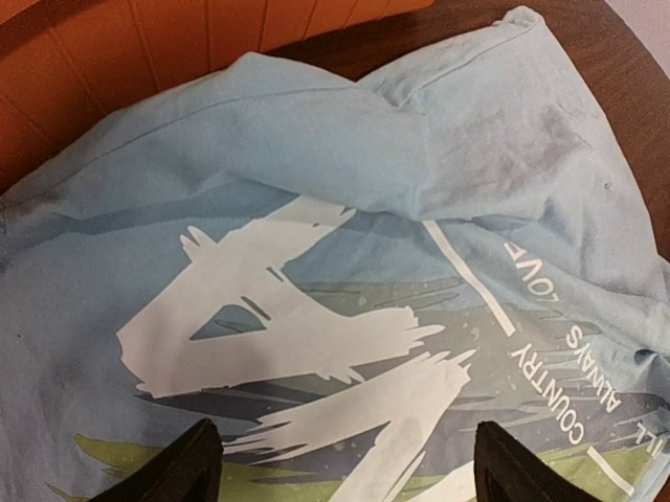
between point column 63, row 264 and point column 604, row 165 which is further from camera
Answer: point column 604, row 165
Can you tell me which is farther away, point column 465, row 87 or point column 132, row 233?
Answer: point column 465, row 87
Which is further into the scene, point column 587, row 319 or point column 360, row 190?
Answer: point column 587, row 319
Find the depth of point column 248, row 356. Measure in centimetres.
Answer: 12.5
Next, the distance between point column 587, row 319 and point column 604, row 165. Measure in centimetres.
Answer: 9.0
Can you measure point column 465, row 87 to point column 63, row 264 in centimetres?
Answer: 21.7
